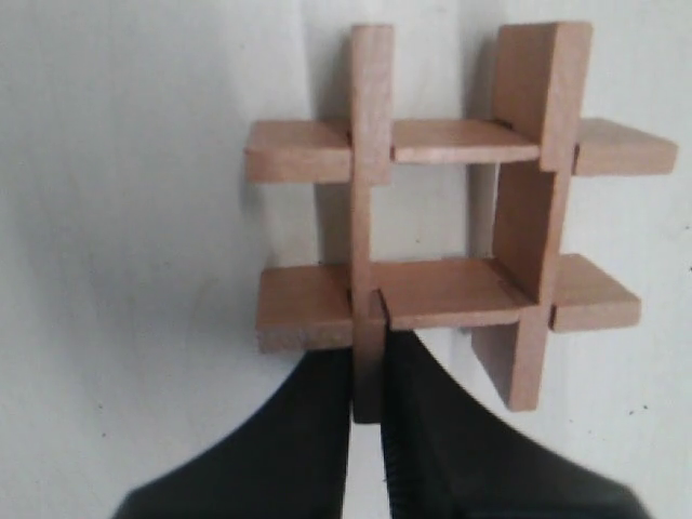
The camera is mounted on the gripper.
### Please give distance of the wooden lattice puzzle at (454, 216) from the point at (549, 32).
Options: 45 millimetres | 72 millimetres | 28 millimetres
45 millimetres

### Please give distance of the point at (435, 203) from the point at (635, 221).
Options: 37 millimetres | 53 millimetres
53 millimetres

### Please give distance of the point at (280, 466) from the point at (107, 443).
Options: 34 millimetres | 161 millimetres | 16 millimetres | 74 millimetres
74 millimetres

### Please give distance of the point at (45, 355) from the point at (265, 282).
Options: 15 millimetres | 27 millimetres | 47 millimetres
47 millimetres

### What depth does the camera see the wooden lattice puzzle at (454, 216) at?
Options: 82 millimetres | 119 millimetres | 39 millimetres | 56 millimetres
119 millimetres

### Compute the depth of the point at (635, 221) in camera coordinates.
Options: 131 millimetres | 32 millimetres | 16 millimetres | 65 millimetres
131 millimetres

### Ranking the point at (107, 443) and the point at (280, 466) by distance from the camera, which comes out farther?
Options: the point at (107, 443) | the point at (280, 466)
the point at (107, 443)

